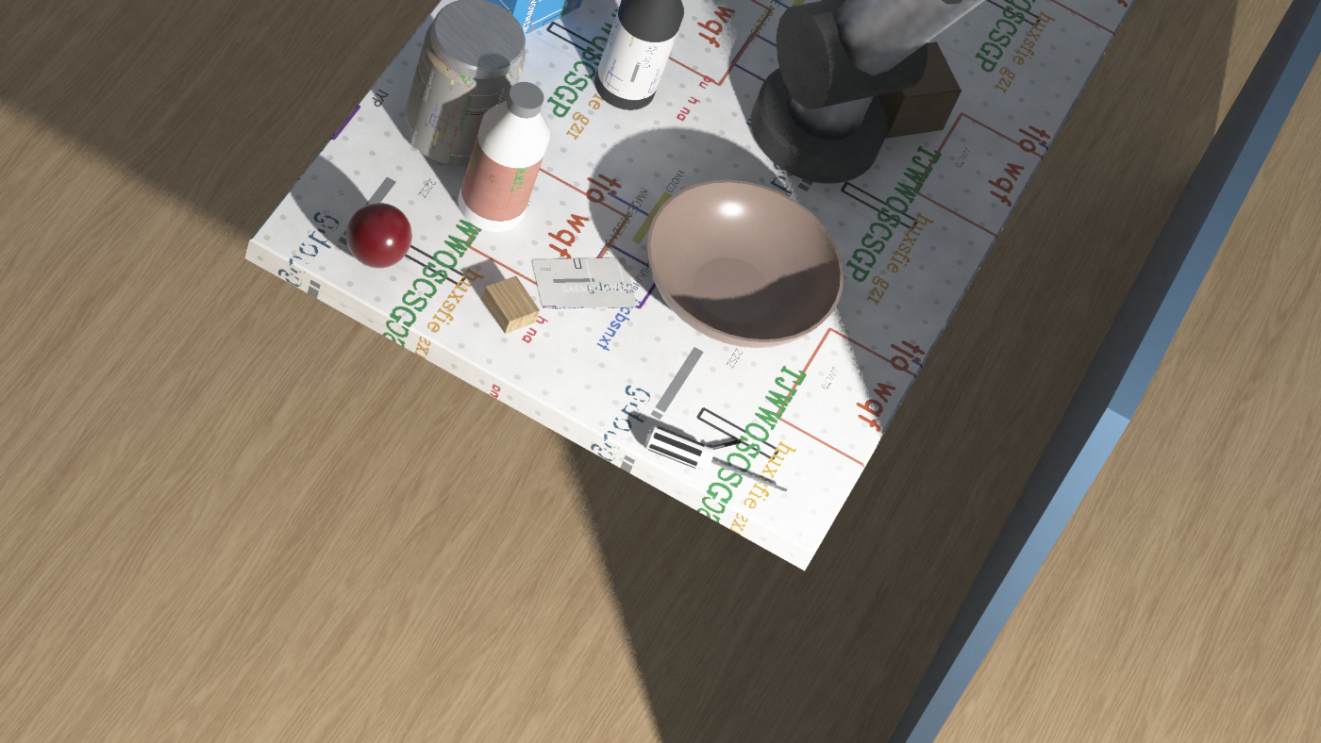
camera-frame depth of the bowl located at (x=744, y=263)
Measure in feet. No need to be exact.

10

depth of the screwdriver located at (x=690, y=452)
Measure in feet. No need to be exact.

9

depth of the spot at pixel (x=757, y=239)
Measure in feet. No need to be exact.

10

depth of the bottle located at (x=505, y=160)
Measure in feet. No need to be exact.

10

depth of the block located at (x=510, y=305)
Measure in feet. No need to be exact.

10

